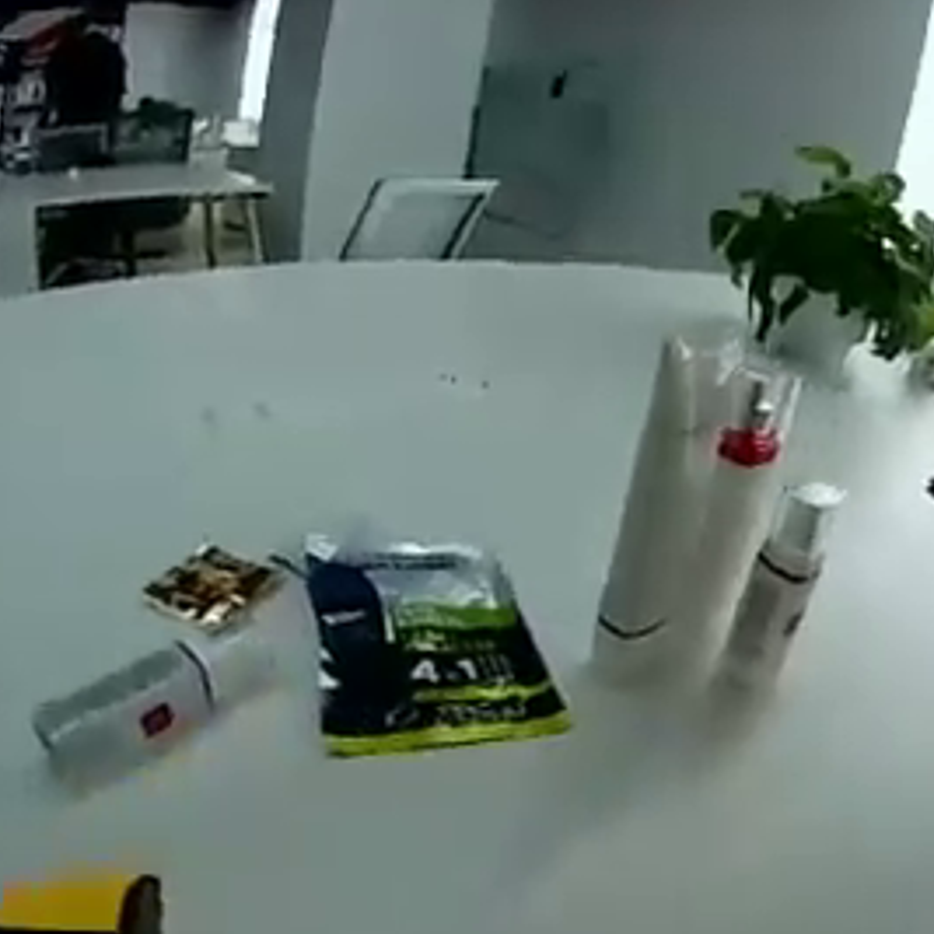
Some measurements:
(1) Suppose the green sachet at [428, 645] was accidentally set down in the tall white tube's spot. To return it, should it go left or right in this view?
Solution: left
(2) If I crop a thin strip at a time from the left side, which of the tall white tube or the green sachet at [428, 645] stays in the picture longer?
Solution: the tall white tube
